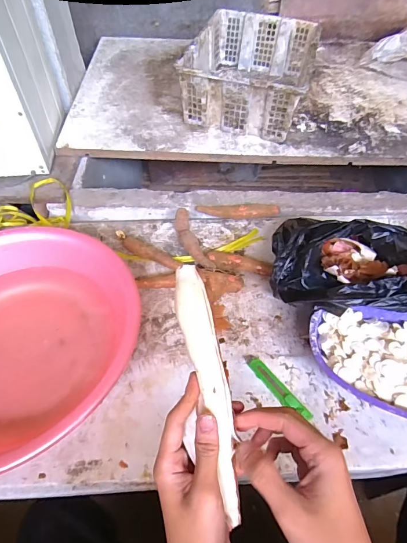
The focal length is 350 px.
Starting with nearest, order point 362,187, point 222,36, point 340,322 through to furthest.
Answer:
point 340,322 → point 222,36 → point 362,187

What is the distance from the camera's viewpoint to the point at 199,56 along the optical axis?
3.350 ft

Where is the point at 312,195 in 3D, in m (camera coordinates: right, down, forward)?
(0.281, -0.196, 0.897)

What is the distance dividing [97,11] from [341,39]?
0.993 metres

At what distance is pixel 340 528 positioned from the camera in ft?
0.815

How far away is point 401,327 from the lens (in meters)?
0.626

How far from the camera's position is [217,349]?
31.3 centimetres

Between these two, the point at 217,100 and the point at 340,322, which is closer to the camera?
the point at 340,322

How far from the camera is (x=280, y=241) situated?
2.350ft

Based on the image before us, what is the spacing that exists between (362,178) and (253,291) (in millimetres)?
1362

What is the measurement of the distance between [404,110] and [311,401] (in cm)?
102.0

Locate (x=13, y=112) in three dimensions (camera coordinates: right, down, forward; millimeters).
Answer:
(-412, -346, 759)

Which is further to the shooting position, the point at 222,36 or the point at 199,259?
the point at 222,36

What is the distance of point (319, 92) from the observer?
118.5cm

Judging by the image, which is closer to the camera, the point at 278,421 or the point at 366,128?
the point at 278,421

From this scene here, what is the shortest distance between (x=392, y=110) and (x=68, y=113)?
1.006 meters

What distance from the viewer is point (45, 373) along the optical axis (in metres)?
0.598

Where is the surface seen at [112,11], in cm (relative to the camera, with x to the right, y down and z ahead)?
(-34.5, -99.1, 132.9)

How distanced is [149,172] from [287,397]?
1423 millimetres

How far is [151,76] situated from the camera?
3.944 feet

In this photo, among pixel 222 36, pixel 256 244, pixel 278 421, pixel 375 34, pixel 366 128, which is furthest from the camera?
pixel 375 34

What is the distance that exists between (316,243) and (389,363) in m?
0.232

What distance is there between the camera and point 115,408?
57.2 centimetres
